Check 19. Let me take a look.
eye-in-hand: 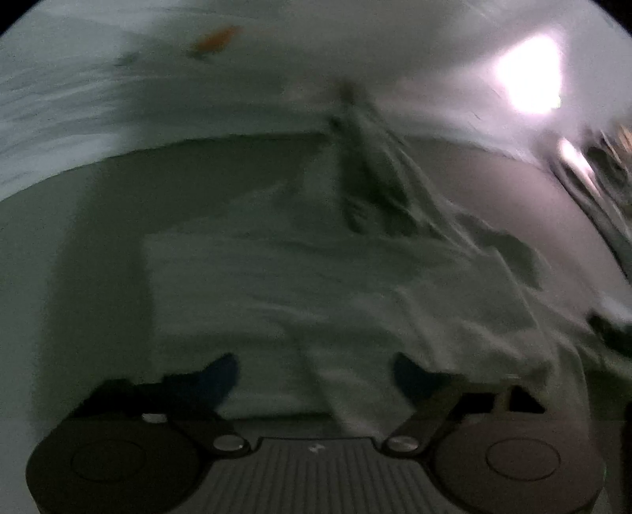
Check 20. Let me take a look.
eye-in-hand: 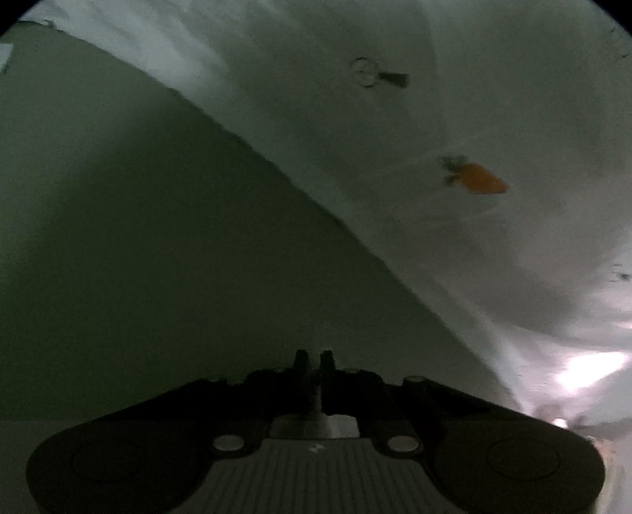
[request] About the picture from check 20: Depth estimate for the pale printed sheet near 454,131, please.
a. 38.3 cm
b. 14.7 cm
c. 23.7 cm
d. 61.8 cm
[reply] c. 23.7 cm
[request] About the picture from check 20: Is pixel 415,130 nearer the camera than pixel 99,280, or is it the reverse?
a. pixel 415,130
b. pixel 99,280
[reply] b. pixel 99,280
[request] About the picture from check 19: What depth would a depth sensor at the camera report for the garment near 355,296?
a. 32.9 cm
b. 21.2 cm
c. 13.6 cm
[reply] b. 21.2 cm
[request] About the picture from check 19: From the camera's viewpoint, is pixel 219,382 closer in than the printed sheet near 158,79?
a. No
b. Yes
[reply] b. Yes
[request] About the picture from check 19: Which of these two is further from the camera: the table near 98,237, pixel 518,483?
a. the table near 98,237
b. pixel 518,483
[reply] a. the table near 98,237
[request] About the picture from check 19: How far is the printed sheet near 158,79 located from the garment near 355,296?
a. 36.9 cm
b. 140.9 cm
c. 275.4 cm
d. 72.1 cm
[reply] a. 36.9 cm
